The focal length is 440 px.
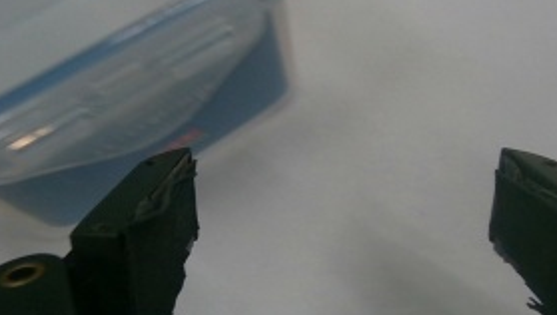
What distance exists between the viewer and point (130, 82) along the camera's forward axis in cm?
11.5

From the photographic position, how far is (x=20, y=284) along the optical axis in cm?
6.5

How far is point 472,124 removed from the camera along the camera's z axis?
16.0cm

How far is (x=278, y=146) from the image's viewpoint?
0.169m

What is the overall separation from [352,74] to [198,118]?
6.8cm

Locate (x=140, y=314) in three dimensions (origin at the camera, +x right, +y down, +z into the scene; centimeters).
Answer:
(-2.2, 2.5, 7.1)

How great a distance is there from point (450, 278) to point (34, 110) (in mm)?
129

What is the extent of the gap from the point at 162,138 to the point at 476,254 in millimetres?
112

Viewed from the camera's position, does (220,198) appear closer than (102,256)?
No

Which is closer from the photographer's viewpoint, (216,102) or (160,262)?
(160,262)

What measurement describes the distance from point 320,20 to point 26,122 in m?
0.129

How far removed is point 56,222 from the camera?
0.542 feet

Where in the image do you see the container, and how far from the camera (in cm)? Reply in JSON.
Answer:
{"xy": [72, 40], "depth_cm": 21.5}

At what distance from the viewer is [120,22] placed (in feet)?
0.707

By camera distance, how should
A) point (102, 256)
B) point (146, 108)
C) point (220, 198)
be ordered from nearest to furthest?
point (102, 256)
point (146, 108)
point (220, 198)

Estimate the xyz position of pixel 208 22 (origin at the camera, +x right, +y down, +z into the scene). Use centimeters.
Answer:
(-1.8, -3.4, 11.1)

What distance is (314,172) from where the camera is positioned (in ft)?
0.530

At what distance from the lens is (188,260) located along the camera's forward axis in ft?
0.502
